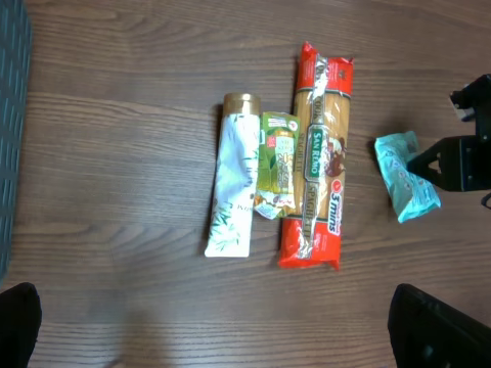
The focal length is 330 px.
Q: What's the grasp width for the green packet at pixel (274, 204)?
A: Just about 43 millimetres.
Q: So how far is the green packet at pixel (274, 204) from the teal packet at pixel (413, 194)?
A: Best guess: 207 millimetres.
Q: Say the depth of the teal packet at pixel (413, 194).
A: The teal packet at pixel (413, 194) sits about 464 millimetres away.
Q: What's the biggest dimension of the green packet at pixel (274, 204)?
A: It measures roughly 138 millimetres.
